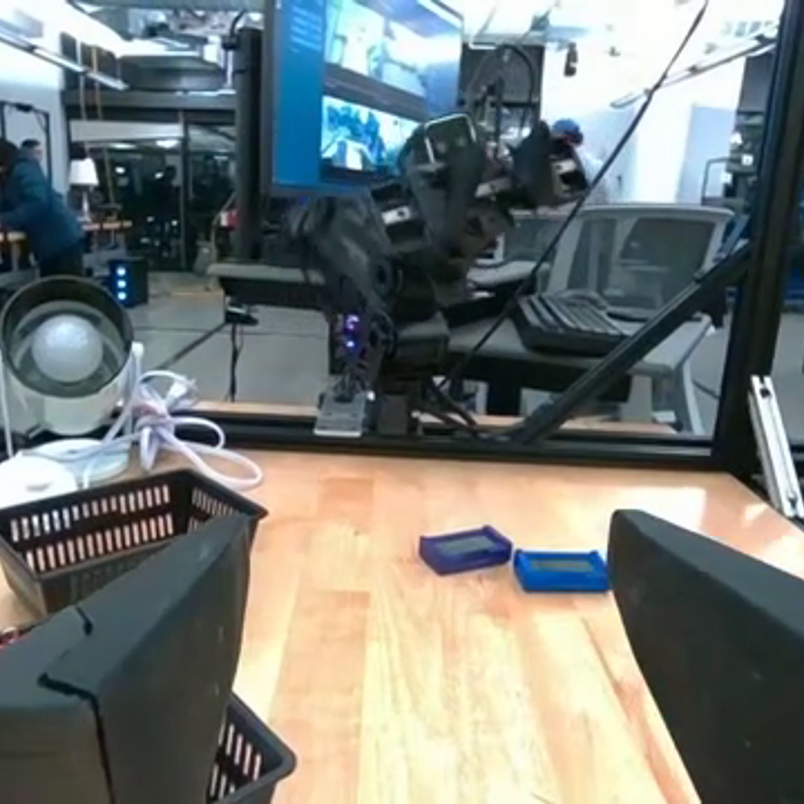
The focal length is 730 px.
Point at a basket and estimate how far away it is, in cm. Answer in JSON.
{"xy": [77, 537], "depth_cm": 51.5}
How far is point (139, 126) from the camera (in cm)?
515.7
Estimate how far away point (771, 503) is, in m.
0.678
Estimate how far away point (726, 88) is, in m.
4.147
